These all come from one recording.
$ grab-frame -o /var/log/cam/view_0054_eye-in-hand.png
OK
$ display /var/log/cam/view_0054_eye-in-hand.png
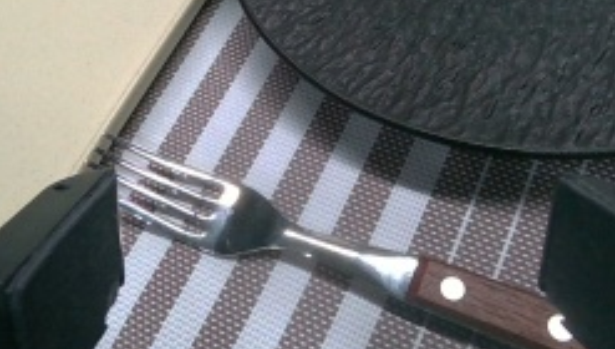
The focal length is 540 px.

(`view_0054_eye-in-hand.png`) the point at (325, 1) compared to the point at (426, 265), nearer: The point at (426, 265).
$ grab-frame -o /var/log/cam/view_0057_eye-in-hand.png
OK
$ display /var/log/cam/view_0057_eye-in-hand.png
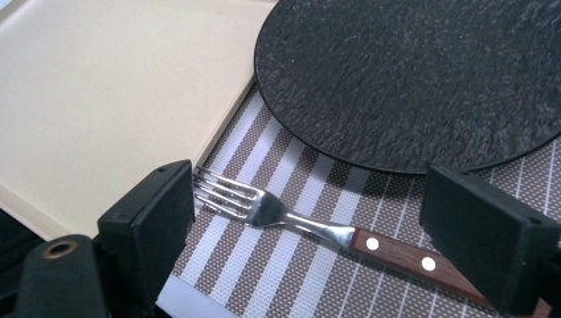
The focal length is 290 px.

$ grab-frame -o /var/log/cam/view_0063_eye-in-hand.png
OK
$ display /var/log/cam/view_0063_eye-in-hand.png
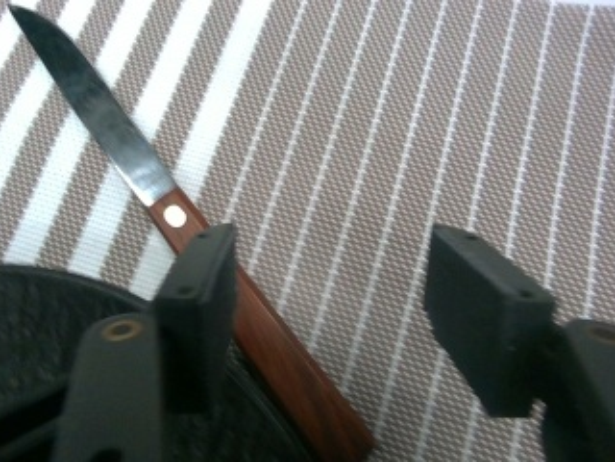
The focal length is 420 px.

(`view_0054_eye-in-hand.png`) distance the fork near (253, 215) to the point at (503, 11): 0.11 m.
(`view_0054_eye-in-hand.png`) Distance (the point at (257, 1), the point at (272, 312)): 0.10 m.
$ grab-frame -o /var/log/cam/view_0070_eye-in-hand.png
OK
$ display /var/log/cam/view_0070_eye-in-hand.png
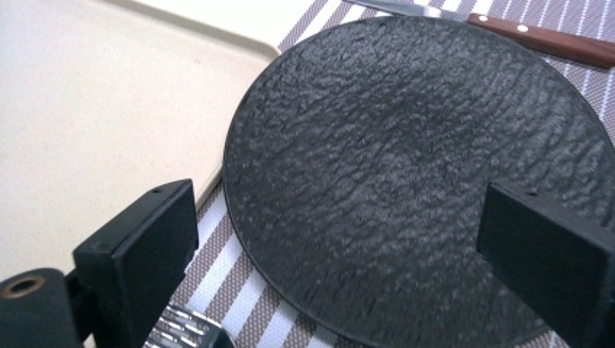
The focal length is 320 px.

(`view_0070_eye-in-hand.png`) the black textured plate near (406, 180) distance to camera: 0.18 m.
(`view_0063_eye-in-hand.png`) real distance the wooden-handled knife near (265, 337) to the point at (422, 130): 0.09 m.
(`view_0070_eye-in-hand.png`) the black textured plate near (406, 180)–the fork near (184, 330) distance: 0.15 m.
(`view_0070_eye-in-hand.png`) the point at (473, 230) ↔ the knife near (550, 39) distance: 0.15 m.
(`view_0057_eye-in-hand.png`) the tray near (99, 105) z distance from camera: 0.25 m.
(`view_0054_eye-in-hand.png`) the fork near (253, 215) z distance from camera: 0.17 m.
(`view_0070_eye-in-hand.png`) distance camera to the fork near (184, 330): 0.17 m.
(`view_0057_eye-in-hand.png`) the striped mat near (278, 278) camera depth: 0.16 m.
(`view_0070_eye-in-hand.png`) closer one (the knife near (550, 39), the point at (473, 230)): The point at (473, 230).
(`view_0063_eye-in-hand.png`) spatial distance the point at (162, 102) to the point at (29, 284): 0.08 m.
